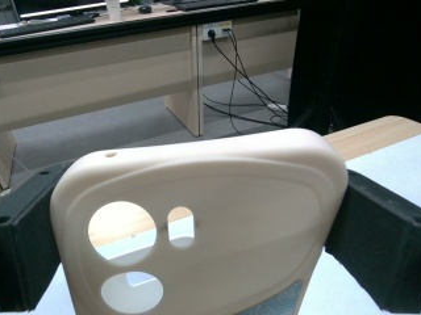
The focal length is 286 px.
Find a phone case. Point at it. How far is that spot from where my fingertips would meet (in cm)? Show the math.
Where the fingertips would meet: pixel (193, 176), depth ≈ 11.4 cm
Phone case: pixel (200, 223), depth ≈ 7.9 cm
Ahead = object depth - fingertip depth = 7.9 - 11.4 = -3.5 cm
Right of the fingertips ≈ -0.1 cm
Down from the fingertips ≈ 1.1 cm
Total distance = sqrt(ahead^2 + right^2 + down^2) = sqrt((-3.5)^2 + (-0.1)^2 + 1.1^2) = 3.7 cm
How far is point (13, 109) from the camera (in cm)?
144.7
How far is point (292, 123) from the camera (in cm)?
148.7
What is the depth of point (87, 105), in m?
1.566
